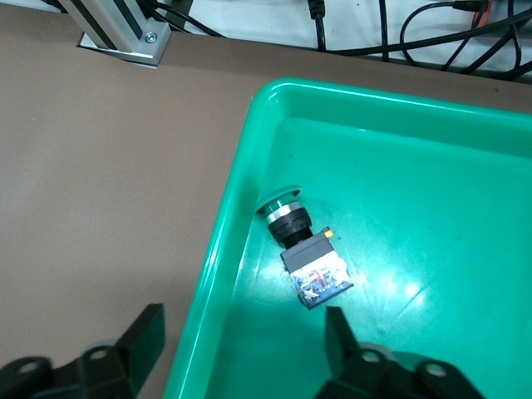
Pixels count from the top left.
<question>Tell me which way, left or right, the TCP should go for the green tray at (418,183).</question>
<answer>Right</answer>
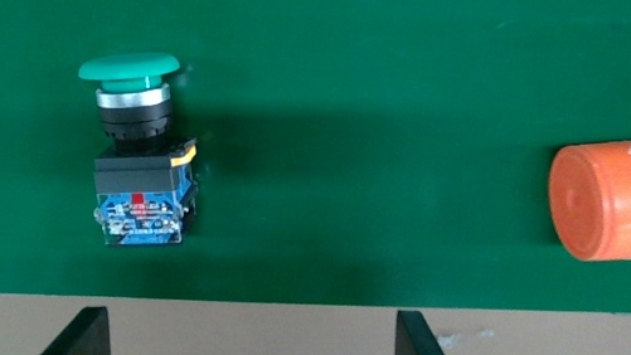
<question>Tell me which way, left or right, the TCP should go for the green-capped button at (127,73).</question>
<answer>Left</answer>
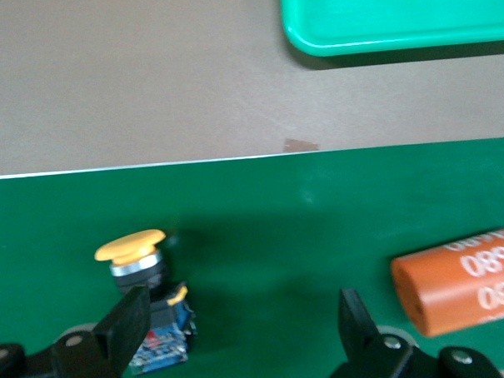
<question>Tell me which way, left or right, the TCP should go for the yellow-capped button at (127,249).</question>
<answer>Left</answer>
